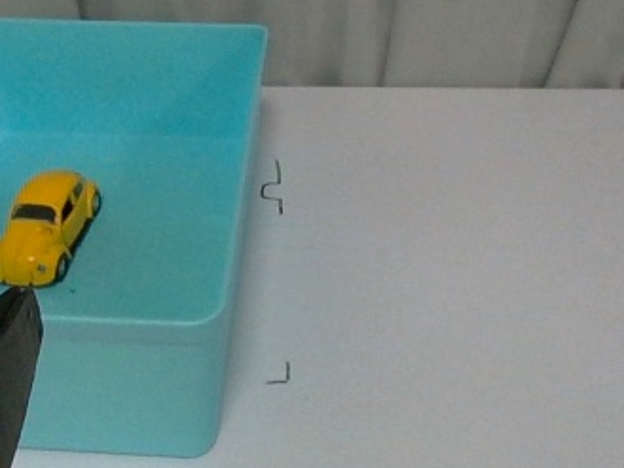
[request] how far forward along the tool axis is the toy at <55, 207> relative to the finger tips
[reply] 0.30 m
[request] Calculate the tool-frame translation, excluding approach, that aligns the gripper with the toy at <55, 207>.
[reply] left by 0.13 m, down by 0.20 m
